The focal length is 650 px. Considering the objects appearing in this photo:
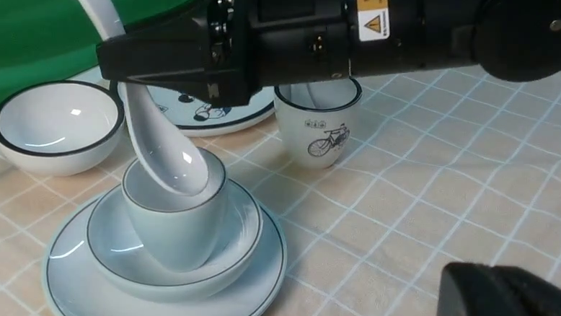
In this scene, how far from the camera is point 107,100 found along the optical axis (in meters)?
0.59

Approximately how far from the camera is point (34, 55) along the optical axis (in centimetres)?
68.9

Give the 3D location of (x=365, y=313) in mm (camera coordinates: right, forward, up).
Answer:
(61, 474, -111)

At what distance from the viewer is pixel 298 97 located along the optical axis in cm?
60.2

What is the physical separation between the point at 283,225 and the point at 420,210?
119 mm

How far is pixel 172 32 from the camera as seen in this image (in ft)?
1.18

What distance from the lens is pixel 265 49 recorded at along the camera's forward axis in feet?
1.19

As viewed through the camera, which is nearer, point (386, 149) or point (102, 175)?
point (102, 175)

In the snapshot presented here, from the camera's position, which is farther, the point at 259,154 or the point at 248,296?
the point at 259,154

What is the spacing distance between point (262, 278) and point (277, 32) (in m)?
0.20

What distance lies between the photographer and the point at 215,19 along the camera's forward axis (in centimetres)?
35.9

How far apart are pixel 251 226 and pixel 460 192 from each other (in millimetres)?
211

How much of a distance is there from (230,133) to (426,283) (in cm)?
24.7

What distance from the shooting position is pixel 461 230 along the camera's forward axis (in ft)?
1.80

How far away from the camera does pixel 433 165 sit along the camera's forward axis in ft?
2.02

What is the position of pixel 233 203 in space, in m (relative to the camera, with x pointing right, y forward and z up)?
(-0.036, 0.497, -0.035)

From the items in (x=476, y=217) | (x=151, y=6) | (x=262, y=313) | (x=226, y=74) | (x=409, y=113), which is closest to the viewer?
(x=226, y=74)

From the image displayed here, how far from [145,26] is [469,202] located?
336 mm

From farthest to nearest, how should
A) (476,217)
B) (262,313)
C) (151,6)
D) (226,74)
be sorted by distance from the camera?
(151,6) > (476,217) > (262,313) > (226,74)

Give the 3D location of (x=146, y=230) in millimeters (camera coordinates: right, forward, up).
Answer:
(-91, 439, -49)

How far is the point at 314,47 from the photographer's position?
1.178 ft

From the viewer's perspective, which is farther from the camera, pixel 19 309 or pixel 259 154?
pixel 259 154

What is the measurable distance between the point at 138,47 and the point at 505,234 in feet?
1.13
